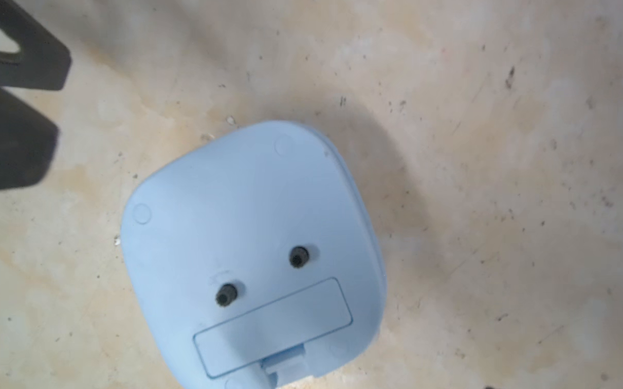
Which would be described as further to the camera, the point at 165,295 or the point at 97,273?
the point at 97,273

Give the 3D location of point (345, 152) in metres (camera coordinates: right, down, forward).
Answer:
(0.015, -0.017, 0.154)

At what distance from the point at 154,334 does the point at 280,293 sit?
1.92 inches

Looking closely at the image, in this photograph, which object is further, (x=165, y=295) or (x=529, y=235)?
(x=529, y=235)

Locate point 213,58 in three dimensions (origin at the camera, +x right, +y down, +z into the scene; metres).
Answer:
(-0.045, -0.057, 0.159)

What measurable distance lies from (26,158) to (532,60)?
174mm

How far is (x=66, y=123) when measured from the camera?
17.1 cm

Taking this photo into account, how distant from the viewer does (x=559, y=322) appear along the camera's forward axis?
0.146m

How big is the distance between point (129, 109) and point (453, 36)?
0.150m

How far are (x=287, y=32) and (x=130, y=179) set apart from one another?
0.098 meters

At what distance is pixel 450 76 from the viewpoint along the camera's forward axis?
146mm

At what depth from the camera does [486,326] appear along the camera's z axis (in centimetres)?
15.1

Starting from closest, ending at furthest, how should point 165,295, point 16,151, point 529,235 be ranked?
point 16,151, point 165,295, point 529,235

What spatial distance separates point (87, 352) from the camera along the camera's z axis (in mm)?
177

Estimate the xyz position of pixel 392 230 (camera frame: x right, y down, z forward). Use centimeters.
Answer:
(3.6, 1.5, 15.3)

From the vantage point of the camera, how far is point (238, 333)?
12.4cm

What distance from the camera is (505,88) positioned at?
14.4 centimetres

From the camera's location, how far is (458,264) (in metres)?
0.151

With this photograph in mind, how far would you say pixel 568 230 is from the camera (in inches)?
5.67

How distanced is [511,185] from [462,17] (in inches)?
2.70

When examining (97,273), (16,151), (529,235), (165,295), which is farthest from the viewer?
(97,273)

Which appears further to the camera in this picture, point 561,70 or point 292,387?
point 292,387

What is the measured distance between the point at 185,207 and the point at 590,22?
0.171 metres
